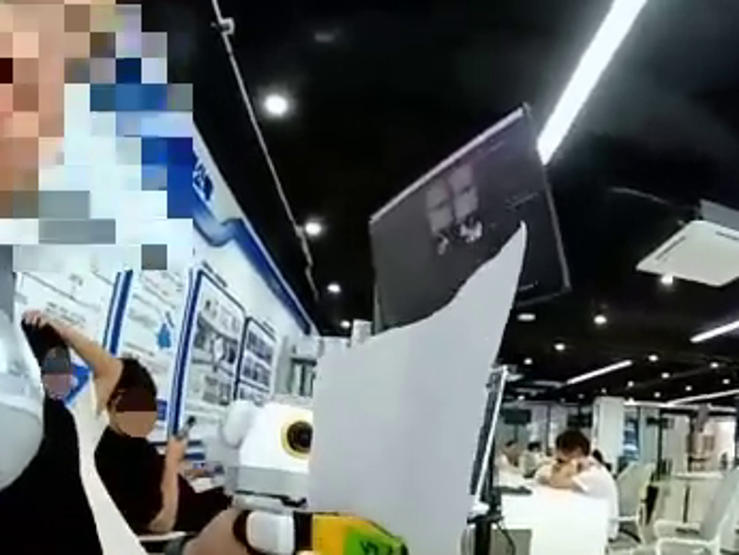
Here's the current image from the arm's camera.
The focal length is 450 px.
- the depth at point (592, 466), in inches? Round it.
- 86 in.
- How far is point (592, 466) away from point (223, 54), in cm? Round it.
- 327 cm.
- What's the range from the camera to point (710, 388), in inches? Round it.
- 165 in.
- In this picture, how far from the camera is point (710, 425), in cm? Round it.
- 400 cm.
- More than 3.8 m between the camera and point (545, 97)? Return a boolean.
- False
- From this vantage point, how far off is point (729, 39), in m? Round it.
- 1.53 m.
